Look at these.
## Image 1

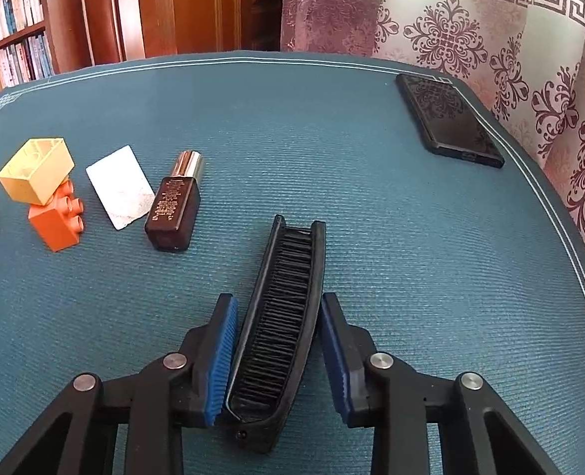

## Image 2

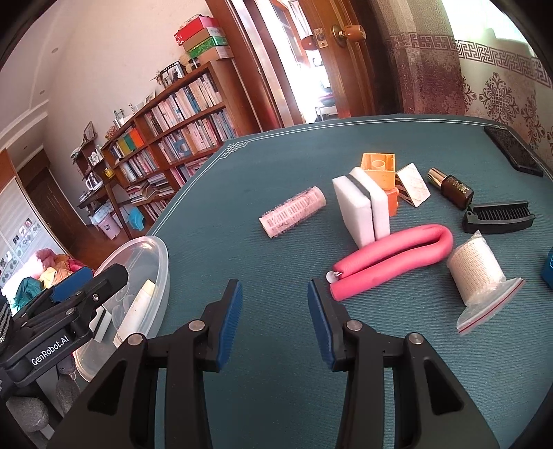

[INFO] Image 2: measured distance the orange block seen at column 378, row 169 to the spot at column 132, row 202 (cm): 233.7
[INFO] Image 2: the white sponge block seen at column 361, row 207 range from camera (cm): 12.1
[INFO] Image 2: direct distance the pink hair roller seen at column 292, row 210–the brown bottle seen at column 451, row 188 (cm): 16.3
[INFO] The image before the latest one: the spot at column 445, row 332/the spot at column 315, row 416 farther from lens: spot at column 445, row 332
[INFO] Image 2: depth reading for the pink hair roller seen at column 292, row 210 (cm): 20.1
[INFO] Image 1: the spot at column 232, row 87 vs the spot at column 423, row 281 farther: spot at column 232, row 87
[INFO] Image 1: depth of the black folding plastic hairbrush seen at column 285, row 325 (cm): 11.2
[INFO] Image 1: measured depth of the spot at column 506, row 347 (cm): 11.9
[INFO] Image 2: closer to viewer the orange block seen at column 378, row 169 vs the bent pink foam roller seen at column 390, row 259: bent pink foam roller
